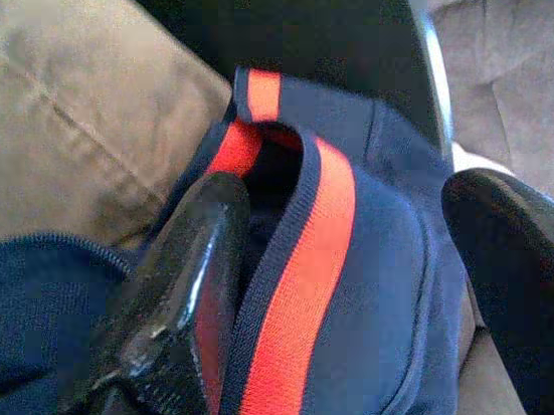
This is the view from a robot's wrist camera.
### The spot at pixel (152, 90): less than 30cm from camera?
yep

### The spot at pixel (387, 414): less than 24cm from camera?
yep

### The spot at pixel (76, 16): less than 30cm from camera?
yep

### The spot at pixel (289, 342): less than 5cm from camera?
nope

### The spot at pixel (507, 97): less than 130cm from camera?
yep

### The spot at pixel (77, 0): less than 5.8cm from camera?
nope

